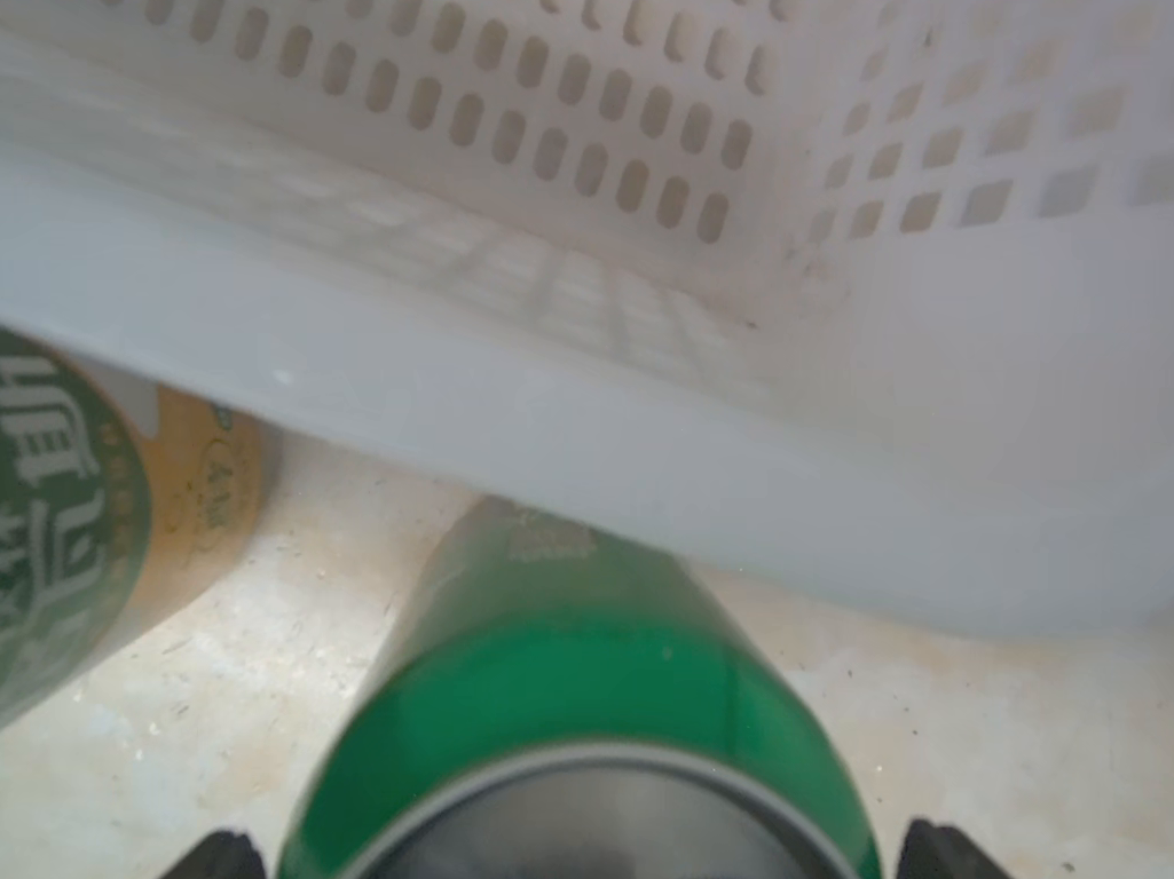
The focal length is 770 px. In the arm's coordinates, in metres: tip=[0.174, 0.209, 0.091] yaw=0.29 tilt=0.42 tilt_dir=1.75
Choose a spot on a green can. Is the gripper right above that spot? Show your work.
Green can: at (570, 685)
Going straight down, the gripper lands at: (591, 832)
Gap right in the picture ≈ -0.003 m
Gap up in the picture ≈ 0.025 m
Picture right, in the arm's axes = (cos(yaw), sin(yaw)) = (cos(0.29), sin(0.29)) = (0.958, 0.286)
Picture up, in the arm's axes = (-sin(yaw), cos(yaw)) = (-0.286, 0.958)
Move = gap right · picture right + gap up · picture up = -0.003 · (0.958, 0.286) + 0.025 · (-0.286, 0.958) = (-0.010, 0.023) m
Target = tip + move = (0.174, 0.209) + (-0.010, 0.023) = (0.164, 0.232) m
Distance to move = √((-0.010)² + 0.023²) = 0.025 m
Lined up (within 0.02 m)? 0.025 ≥ 0.02, so no
